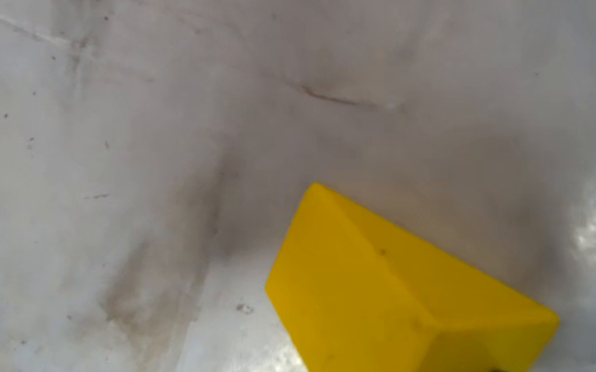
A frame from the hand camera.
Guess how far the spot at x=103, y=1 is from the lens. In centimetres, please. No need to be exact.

roughly 11 cm

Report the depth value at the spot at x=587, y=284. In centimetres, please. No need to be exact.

roughly 10 cm

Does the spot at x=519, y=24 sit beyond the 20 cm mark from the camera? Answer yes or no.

no

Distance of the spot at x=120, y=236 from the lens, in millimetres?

roughly 125 mm

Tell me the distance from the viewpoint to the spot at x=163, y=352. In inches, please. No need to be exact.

roughly 5 in

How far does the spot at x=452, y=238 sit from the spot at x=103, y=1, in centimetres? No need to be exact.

roughly 9 cm

